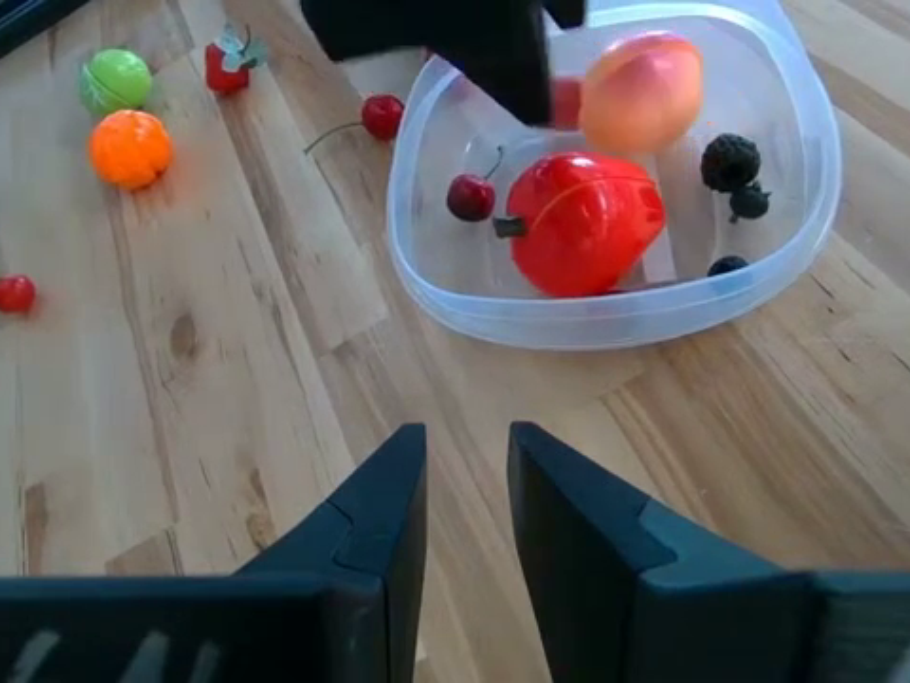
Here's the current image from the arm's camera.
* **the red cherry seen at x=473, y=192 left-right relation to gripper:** right
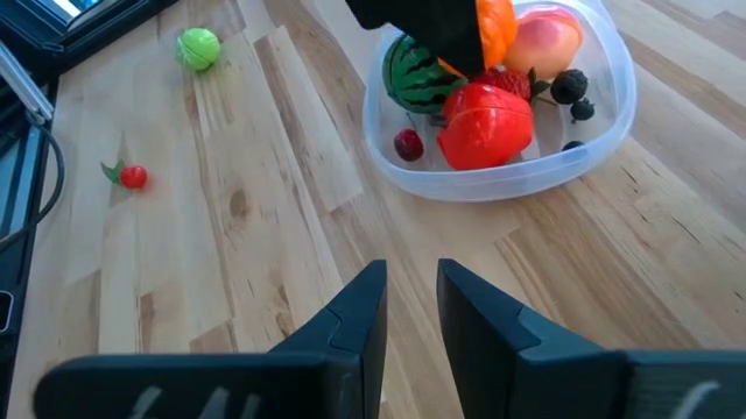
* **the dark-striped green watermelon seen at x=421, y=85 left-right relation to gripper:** right
